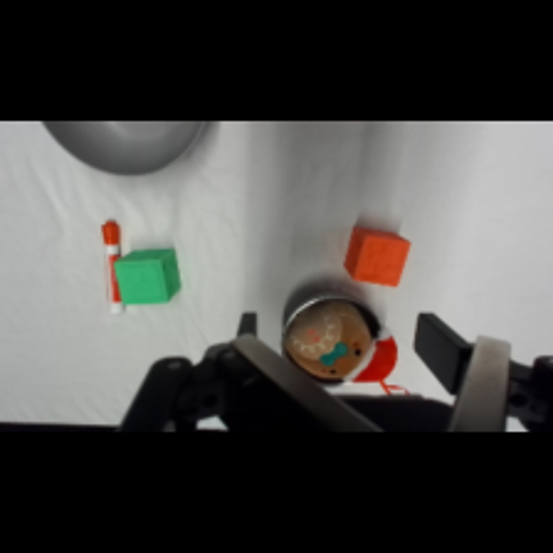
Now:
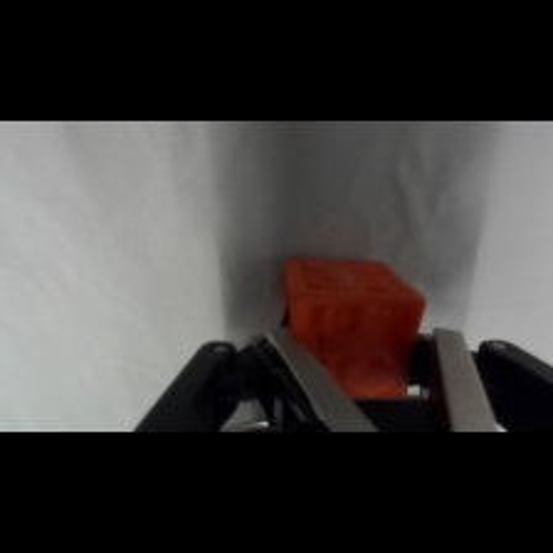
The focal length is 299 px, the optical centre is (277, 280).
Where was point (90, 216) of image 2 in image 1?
[264, 204]
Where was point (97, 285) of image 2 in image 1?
[259, 234]
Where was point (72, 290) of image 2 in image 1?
[248, 235]
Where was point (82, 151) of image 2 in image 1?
[269, 178]
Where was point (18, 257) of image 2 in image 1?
[228, 218]
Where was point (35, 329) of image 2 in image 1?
[225, 251]
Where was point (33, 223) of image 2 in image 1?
[240, 204]
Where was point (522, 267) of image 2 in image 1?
[441, 248]
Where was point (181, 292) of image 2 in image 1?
[294, 242]
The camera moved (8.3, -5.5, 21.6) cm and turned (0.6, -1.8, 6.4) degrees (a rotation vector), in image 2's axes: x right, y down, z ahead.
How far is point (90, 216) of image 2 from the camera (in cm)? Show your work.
Match in image 1: (264, 204)
Lens distortion: small
With the camera's turn undone = (264, 204) rotated by (-0.6, 1.8, -6.4) degrees = (265, 209)
Shift in x = 265 - 90 = 175 px
Pixels from centre = 265 - 277 = -12 px
Depth = (focal length * move right - pixels from centre * move ahead) / shift = (299 * 8.3 - (-12) * 21.6) / 175 = (2481.7 - (-259.2)) / 175 = 2740.9 / 175 = 15.7 cm
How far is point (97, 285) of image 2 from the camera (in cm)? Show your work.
Match in image 1: (259, 234)
Lens distortion: small
With the camera's turn undone = (259, 234) rotated by (-0.6, 1.8, -6.4) degrees = (264, 239)
Shift in x = 264 - 97 = 167 px
Pixels from centre = 264 - 277 = -13 px
Depth = (focal length * move right - pixels from centre * move ahead) / shift = (299 * 8.3 - (-13) * 21.6) / 167 = (2481.7 - (-280.8)) / 167 = 2762.5 / 167 = 16.5 cm
